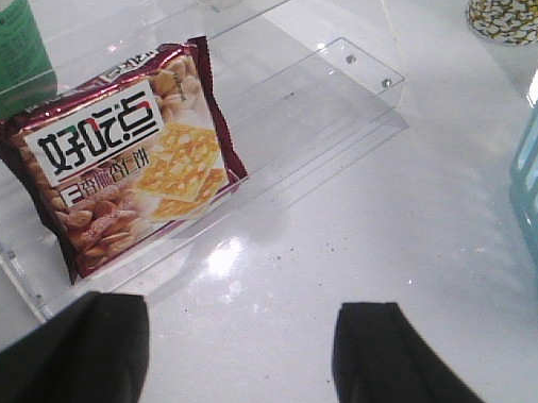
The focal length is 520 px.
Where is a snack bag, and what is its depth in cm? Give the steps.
Location: (125, 156)
Endpoints: (34, 203), (220, 112)
Span in the image = √((220 − 34)² + (203 − 112)²) = 207 px
Real span ≈ 13.6 cm
Depth = focal length × real span ÷ span in the image = 520 × 13.6 ÷ 207 = 34.2 cm
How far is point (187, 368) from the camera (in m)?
0.34
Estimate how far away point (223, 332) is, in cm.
35.0
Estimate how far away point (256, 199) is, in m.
0.41
